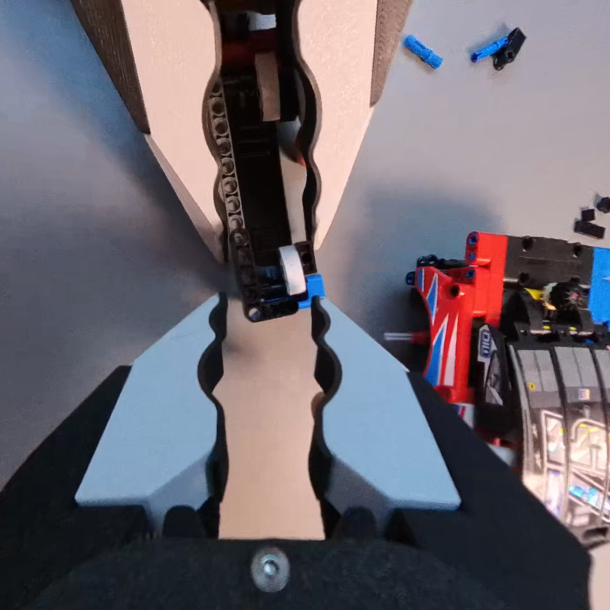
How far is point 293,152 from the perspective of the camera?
18.4cm

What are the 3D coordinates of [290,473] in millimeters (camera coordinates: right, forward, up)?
(-9, 183, -95)

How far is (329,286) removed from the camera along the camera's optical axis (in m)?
0.191

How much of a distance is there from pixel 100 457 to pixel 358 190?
17.8 cm

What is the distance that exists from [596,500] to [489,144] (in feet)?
0.649

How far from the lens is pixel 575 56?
252mm

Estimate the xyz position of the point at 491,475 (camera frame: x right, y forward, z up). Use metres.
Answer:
(0.036, 0.068, -0.034)

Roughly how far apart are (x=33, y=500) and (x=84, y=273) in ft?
0.389

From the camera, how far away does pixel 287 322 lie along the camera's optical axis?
0.599 ft

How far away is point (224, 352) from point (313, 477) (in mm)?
100

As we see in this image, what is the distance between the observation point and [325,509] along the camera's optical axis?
7.33 inches

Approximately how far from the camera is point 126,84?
0.346ft

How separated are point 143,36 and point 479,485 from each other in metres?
0.142

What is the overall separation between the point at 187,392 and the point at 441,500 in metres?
0.059

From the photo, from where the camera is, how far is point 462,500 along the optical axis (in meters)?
0.063

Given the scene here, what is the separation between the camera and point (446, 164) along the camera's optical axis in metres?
0.218

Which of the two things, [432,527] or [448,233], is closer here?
[432,527]

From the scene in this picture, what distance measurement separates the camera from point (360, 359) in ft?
0.323

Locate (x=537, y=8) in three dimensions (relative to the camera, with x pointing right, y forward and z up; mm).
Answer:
(140, 240, 180)
